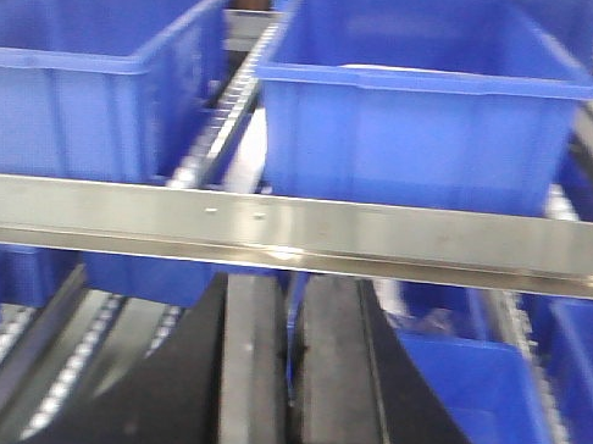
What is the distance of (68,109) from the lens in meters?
0.670

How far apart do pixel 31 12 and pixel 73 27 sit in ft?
0.253

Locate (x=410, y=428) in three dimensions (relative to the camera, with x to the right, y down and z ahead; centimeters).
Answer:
(1.4, 2.6, 8.0)

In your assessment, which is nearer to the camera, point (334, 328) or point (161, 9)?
point (334, 328)

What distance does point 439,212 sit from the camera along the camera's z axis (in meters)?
0.652

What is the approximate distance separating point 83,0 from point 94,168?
0.472 m

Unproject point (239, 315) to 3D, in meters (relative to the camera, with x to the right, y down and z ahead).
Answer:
(-0.010, 0.016, 0.104)

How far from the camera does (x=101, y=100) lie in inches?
26.15

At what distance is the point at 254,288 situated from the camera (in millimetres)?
111

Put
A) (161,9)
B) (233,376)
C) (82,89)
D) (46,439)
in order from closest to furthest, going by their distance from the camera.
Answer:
(46,439)
(233,376)
(82,89)
(161,9)

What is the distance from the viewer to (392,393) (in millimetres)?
87

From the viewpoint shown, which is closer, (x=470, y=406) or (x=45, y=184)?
(x=45, y=184)

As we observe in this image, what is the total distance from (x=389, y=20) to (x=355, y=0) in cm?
6.9

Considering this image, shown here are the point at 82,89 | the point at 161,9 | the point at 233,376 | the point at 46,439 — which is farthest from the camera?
the point at 161,9

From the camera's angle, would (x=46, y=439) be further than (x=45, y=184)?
No

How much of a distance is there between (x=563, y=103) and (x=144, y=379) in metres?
0.627

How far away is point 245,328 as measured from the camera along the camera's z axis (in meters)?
0.101

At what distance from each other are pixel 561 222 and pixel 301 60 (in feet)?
1.835

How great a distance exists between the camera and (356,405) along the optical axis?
0.281 ft

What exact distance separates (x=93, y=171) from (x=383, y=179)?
1.127 ft

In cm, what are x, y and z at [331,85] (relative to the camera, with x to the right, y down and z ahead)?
(3.6, -14.2, 62.2)

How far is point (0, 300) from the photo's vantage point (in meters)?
1.023

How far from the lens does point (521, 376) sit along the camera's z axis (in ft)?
3.147
